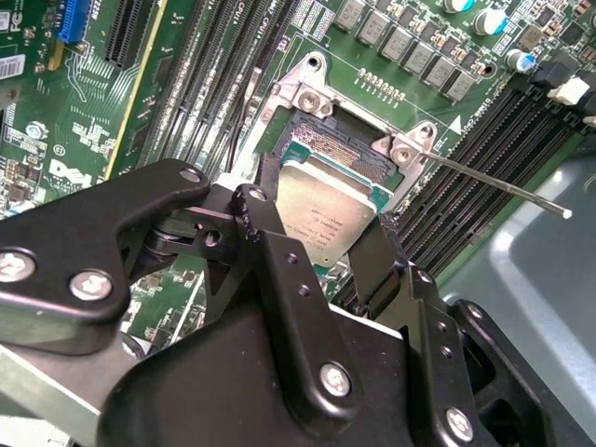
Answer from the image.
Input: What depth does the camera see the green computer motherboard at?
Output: around 15.2 centimetres
